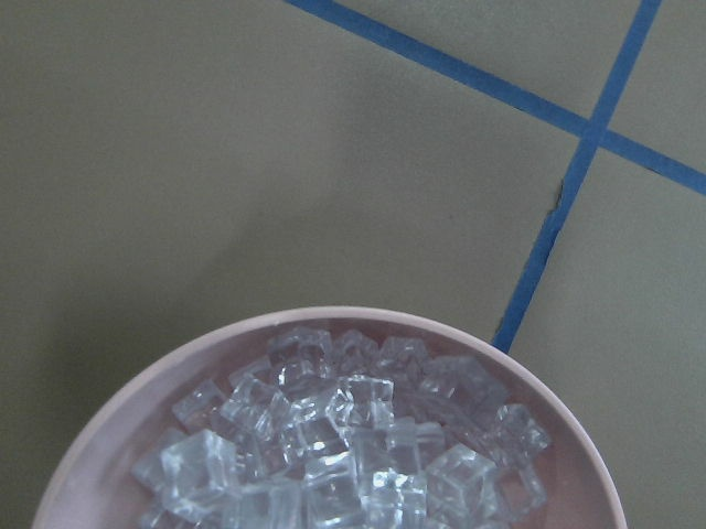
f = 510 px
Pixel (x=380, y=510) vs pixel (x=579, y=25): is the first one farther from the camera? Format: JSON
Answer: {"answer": false}
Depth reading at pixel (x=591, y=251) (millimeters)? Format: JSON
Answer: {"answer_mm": 266}
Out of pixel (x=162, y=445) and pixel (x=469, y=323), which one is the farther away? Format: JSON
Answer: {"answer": "pixel (x=469, y=323)"}
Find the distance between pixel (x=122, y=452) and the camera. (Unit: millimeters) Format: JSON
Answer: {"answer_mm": 198}
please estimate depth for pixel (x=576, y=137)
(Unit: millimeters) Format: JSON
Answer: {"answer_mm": 262}
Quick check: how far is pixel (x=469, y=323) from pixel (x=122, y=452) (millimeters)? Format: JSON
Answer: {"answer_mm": 168}
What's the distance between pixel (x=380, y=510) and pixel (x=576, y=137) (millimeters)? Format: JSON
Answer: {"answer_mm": 202}
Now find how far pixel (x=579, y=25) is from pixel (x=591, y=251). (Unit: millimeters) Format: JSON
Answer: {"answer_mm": 116}
